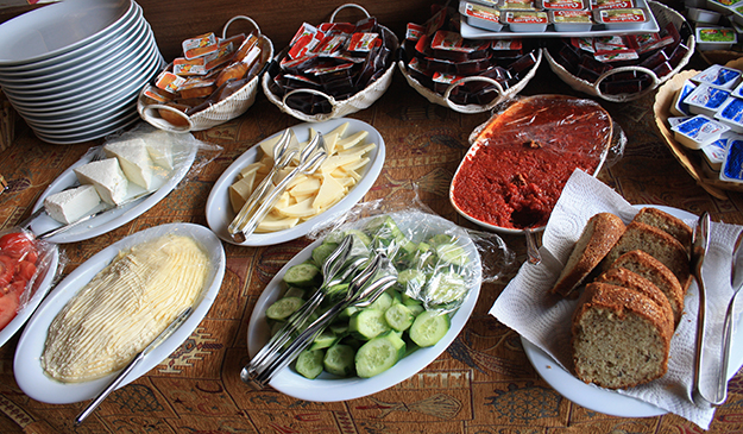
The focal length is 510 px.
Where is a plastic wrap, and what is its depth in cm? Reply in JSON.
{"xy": [424, 250], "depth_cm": 54.6}
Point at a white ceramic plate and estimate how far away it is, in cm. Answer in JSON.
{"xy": [354, 383], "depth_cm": 48.3}
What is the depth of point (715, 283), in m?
0.492
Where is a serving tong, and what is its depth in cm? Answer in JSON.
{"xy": [351, 297], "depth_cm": 48.4}
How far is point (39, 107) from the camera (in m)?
0.784
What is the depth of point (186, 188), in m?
0.752
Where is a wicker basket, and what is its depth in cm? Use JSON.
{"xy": [471, 106], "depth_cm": 71.6}
